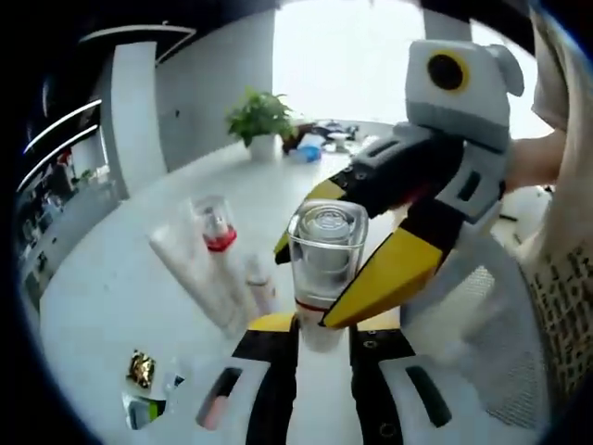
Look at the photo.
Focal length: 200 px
**ok so pixel 152,181 and pixel 398,228, which one is further away from the camera in this shot**
pixel 152,181

**Compared with pixel 319,142, is pixel 346,131 farther from the camera?**
yes

**Taking 0.087 metres as the threshold, is pixel 268,355 beyond it from the camera?**
no

**Length of the straight line joining pixel 211,330 and pixel 152,181, in metres?**
about 2.831 metres

